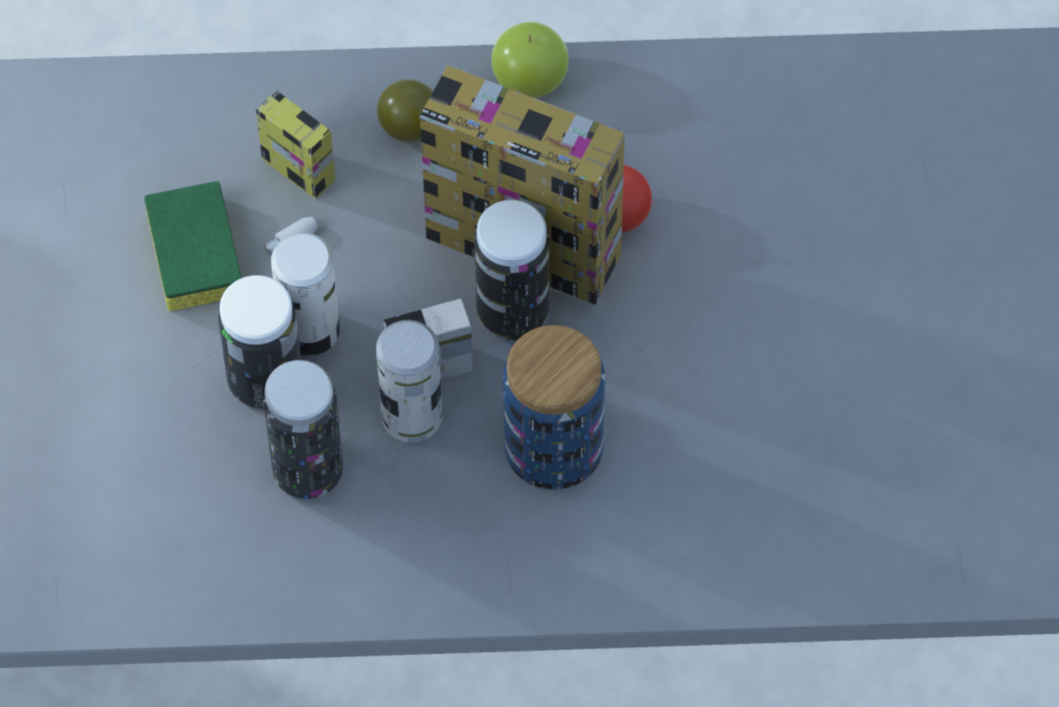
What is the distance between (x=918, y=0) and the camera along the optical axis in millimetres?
4764

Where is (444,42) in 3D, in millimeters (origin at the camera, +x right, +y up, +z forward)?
(-95, 350, 4740)

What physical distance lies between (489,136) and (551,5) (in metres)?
1.224

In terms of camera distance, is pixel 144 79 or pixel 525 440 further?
pixel 144 79

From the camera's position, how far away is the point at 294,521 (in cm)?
362.3

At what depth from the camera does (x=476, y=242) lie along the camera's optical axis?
3.605 metres

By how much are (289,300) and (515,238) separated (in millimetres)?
200

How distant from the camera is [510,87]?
12.429ft

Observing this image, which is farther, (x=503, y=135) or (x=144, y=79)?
(x=144, y=79)

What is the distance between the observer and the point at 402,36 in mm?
4744

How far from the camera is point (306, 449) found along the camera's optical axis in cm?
354.5

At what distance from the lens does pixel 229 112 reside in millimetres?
3817

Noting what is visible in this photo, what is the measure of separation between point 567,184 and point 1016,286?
0.443 meters

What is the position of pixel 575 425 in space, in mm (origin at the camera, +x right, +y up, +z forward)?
(39, -61, 3532)

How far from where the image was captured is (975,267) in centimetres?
373.8

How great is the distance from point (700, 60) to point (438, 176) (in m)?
0.326
